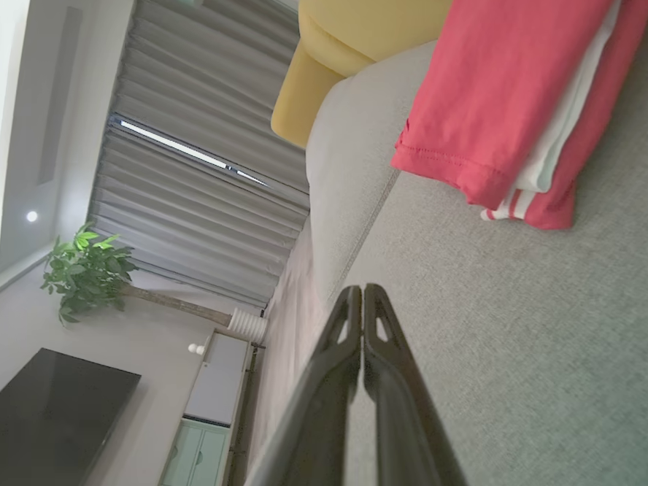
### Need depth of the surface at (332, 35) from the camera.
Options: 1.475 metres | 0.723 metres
1.475 metres

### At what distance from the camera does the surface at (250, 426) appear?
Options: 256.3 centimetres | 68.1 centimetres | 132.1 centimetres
256.3 centimetres

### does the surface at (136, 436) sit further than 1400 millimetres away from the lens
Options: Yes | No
Yes

